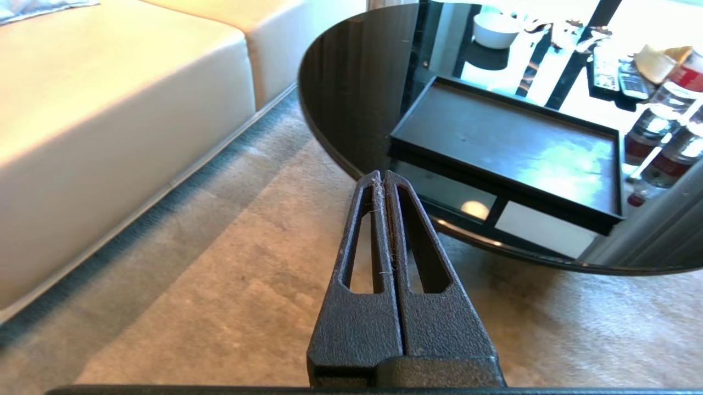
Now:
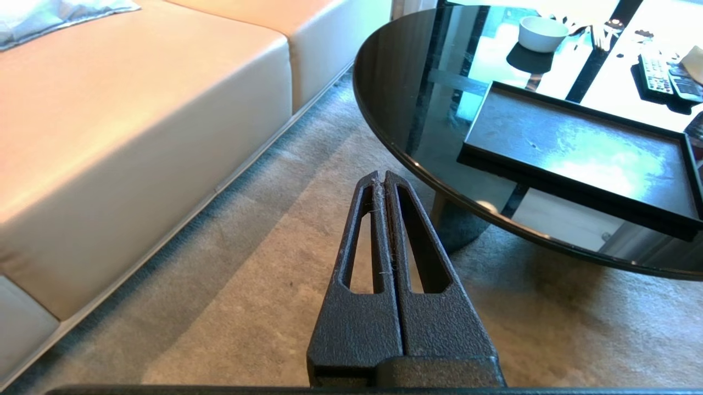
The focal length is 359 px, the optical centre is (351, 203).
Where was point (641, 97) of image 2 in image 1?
[590, 94]
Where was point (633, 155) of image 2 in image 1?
[565, 150]
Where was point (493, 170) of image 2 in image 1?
[417, 163]
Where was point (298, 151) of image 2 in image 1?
[265, 147]
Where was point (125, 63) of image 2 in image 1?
[71, 55]
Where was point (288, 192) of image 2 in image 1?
[250, 188]
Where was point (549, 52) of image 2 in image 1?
[504, 49]
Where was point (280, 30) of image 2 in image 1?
[238, 25]
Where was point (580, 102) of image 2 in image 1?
[524, 97]
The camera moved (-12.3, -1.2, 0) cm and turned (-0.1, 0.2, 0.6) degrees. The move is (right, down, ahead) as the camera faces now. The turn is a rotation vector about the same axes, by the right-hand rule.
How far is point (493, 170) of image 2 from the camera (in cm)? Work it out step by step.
In image 1: (417, 163)
Lens distortion: small
Corrected for the turn = (417, 163) rotated by (0.1, -0.2, -0.6) degrees = (415, 162)
Parallax in x = 415 − 493 = -78 px
Pixels from centre = 415 − 351 = 64 px
Depth = (focal length × move right − pixels from centre × move ahead) ÷ parallax = (359 × (-12.3) − 64 × 0) ÷ (-78) = (-4415.7 − 0) ÷ (-78) = -4415.7 ÷ (-78) = 56.6 cm
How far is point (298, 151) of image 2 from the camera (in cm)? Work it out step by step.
In image 1: (265, 147)
Lens distortion: small
Corrected for the turn = (265, 147) rotated by (0.1, -0.2, -0.6) degrees = (263, 147)
Parallax in x = 263 − 298 = -35 px
Pixels from centre = 263 − 351 = -88 px
Depth = (focal length × move right − pixels from centre × move ahead) ÷ parallax = (359 × (-12.3) − (-88) × 0) ÷ (-35) = (-4415.7 − 0) ÷ (-35) = -4415.7 ÷ (-35) = 126.2 cm
